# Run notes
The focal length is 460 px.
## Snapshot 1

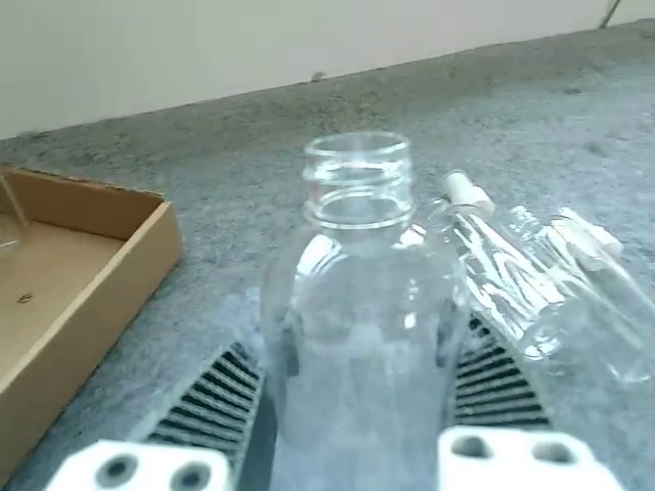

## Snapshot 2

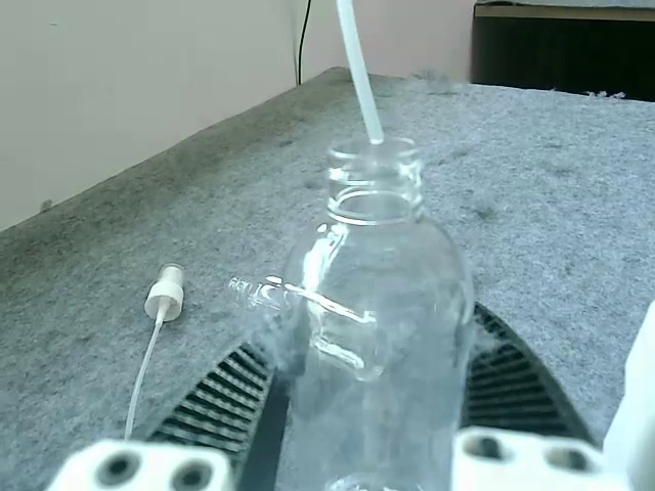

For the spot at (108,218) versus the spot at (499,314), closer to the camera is the spot at (499,314).
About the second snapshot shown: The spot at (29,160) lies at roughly 435 millimeters from the camera.
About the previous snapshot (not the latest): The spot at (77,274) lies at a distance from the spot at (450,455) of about 260 millimeters.
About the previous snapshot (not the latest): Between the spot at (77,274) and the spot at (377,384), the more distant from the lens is the spot at (77,274).
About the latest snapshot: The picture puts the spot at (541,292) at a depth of 294 millimeters.
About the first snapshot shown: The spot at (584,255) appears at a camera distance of 287 millimeters.
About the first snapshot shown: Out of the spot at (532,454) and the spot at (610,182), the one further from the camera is the spot at (610,182).
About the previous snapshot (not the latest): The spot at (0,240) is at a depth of 291 millimeters.
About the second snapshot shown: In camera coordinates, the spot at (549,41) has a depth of 1032 millimeters.
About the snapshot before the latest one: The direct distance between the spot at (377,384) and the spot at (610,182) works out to 321 millimeters.
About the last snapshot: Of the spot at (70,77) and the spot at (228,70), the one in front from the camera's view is the spot at (70,77).
